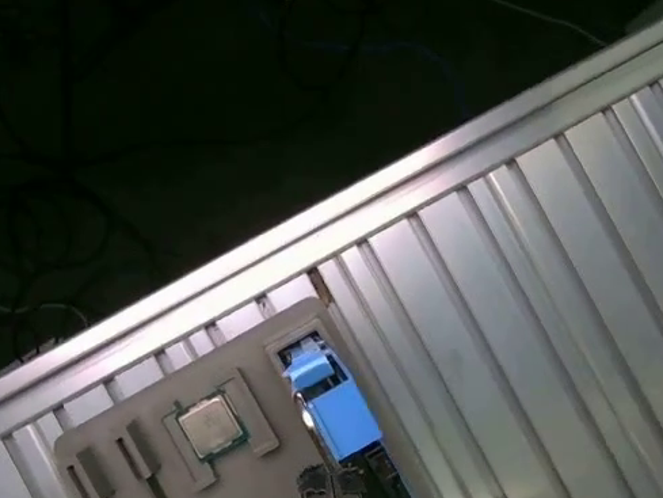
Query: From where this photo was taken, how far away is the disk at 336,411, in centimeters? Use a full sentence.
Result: From the lens, the disk at 336,411 is about 20.9 cm away.
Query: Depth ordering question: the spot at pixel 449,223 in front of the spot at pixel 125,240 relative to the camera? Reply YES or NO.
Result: YES.
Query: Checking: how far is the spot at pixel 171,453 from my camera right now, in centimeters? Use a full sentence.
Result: The image puts the spot at pixel 171,453 at a depth of 34.0 cm.
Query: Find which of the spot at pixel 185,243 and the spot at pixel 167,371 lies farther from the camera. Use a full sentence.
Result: In this photo, of the spot at pixel 185,243 and the spot at pixel 167,371, the more distant one is the spot at pixel 185,243.
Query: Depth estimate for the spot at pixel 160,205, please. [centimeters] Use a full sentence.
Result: Measured from the camera, the spot at pixel 160,205 is 117.9 cm away.
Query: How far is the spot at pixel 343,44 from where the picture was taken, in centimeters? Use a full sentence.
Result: The range from the camera to the spot at pixel 343,44 is 124.8 cm.
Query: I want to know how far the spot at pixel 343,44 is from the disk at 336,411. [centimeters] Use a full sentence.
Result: The spot at pixel 343,44 and the disk at 336,411 sit about 116.5 cm from each other.
